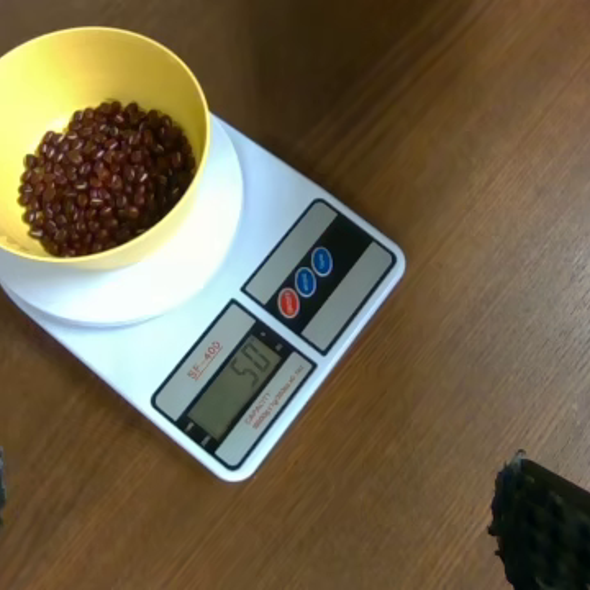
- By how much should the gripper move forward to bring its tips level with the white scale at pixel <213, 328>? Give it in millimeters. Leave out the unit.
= 168
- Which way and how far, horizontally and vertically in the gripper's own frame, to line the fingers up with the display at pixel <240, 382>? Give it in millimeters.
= left by 8 and down by 86
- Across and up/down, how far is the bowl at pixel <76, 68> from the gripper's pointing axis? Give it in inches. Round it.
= left by 4 and up by 2
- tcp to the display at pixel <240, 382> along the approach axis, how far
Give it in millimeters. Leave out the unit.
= 153
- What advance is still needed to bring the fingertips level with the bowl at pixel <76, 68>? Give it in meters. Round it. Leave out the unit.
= 0.22
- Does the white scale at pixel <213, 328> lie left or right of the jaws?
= left
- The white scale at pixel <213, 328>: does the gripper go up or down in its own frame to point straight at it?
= down
